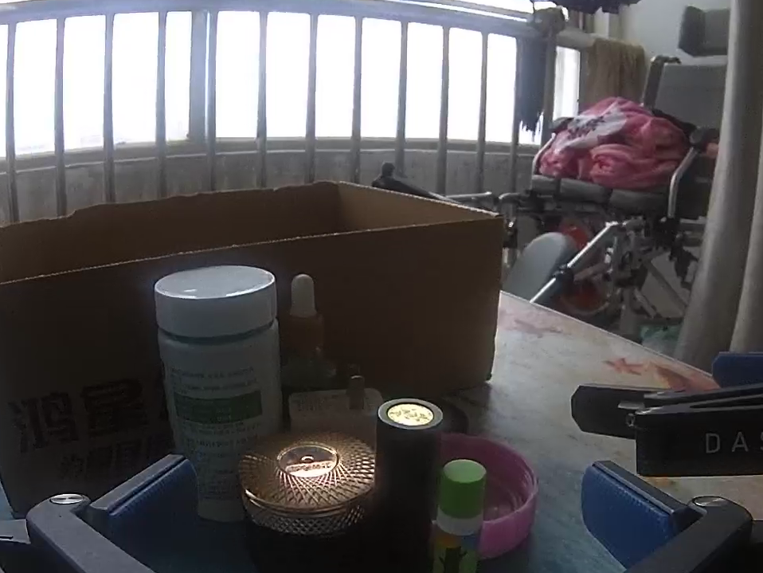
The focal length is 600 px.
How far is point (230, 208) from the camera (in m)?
0.459
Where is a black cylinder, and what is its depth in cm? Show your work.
Location: (408, 425)
Edges: (375, 492), (435, 497)
Apparent size = sqrt((435 - 375)^2 + (497 - 492)^2) = 60 px
True size ≈ 2.0 cm
Depth = focal length * true size / apparent size = 600 * 2.0 / 60 = 20.0 cm
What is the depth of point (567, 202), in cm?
137.6
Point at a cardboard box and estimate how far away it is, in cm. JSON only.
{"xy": [53, 300], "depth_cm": 21.3}
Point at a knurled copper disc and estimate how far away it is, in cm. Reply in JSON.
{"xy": [301, 483], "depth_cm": 21.0}
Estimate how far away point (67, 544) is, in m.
0.075
